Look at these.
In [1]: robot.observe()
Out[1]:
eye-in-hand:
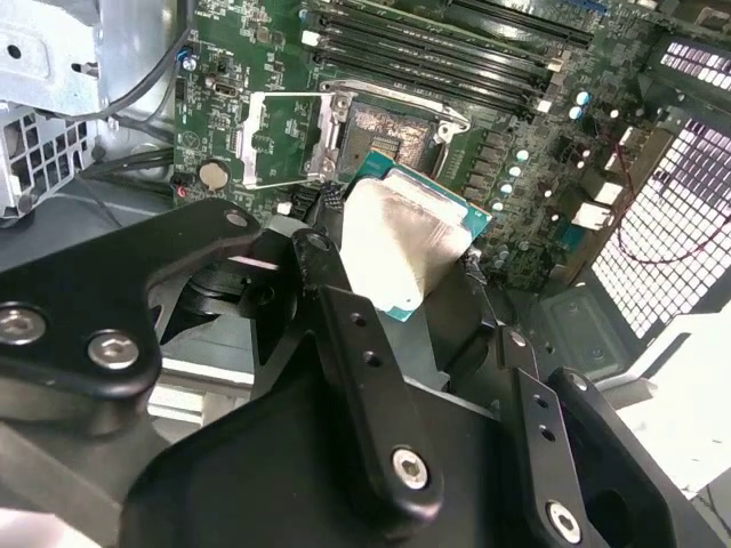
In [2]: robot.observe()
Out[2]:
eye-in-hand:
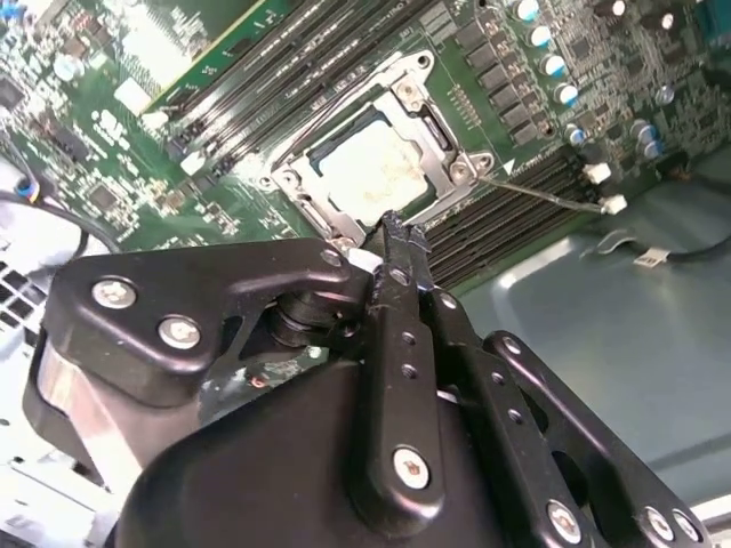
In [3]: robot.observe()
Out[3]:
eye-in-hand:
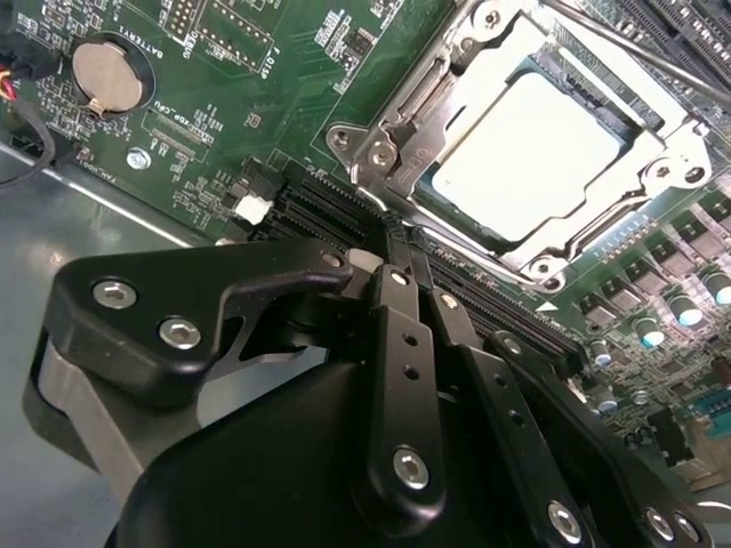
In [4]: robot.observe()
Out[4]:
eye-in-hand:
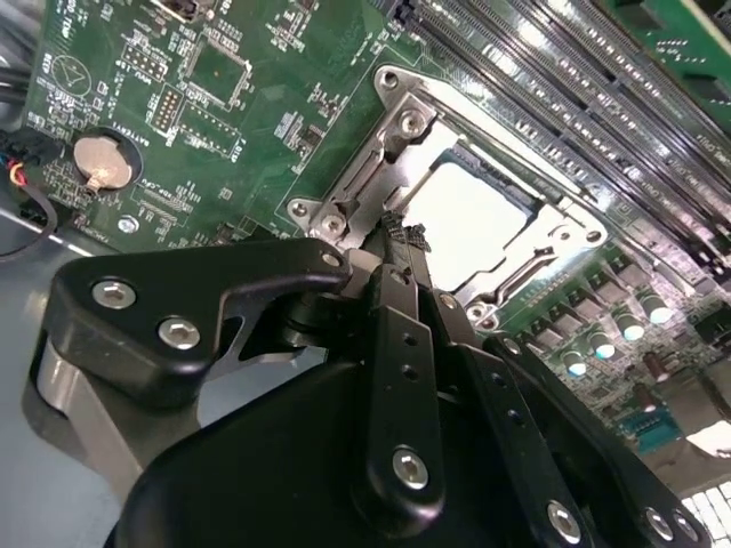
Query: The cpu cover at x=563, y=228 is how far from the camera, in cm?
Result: That's 16.0 cm.
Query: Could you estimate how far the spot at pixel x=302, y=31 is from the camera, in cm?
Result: Its depth is about 13.3 cm.
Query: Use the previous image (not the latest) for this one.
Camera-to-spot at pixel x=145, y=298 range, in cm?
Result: 7.3 cm, roughly.
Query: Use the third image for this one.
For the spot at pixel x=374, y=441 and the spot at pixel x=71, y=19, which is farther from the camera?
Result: I think the spot at pixel x=71, y=19.
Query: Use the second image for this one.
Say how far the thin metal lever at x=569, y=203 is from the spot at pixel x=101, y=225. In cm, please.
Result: About 24.6 cm apart.
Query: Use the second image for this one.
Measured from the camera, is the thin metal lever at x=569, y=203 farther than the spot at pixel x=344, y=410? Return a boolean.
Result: true
